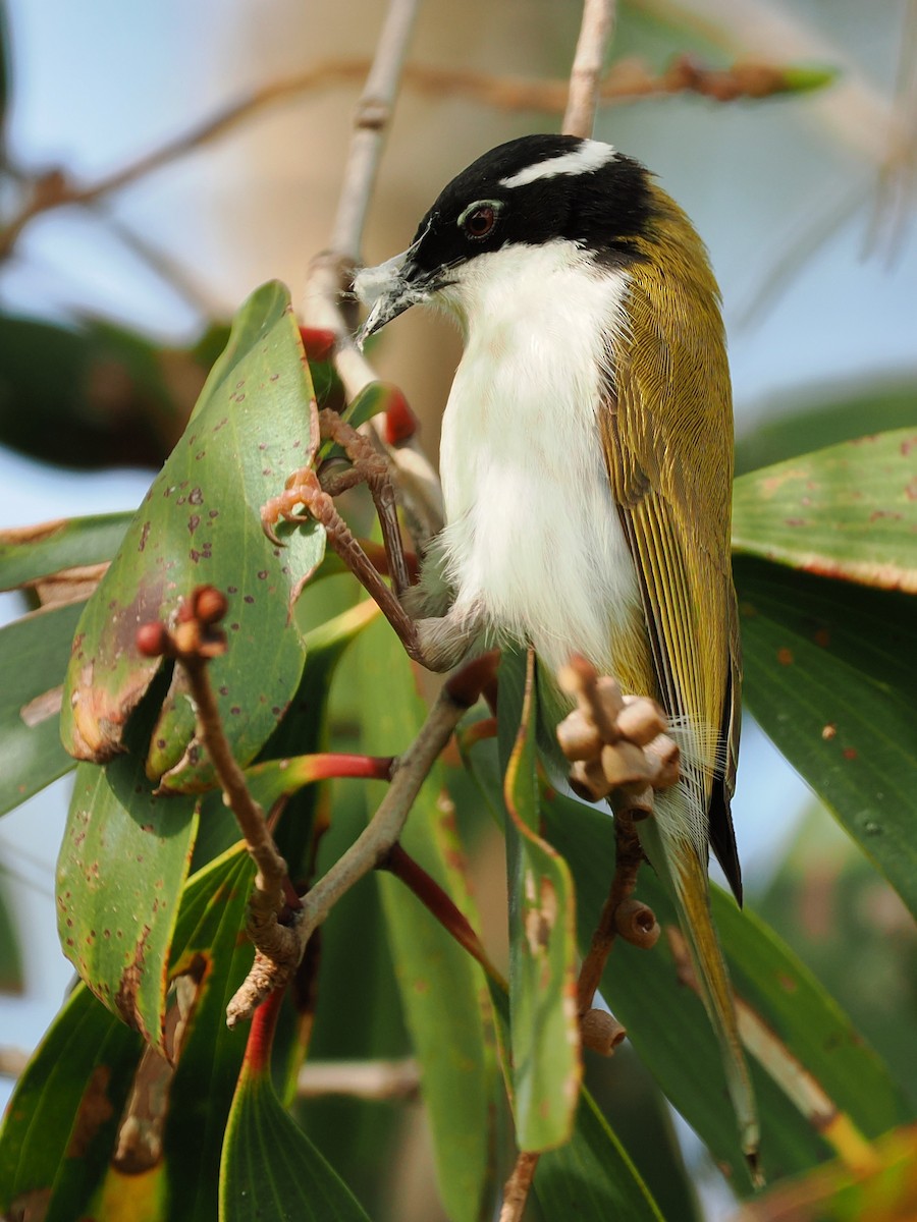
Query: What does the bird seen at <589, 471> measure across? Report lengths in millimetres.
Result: Looks like 36 millimetres.
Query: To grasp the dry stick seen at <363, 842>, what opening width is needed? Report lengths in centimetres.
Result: It's about 0.4 centimetres across.
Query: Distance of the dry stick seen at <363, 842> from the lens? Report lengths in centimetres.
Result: I'd say 21.2 centimetres.
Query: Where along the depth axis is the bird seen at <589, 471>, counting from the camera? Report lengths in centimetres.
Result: Roughly 24.0 centimetres from the viewpoint.
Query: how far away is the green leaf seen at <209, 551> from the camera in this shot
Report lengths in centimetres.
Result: Depth: 19.6 centimetres.
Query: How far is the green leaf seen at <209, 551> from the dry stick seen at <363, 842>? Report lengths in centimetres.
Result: Straight line: 3.8 centimetres.
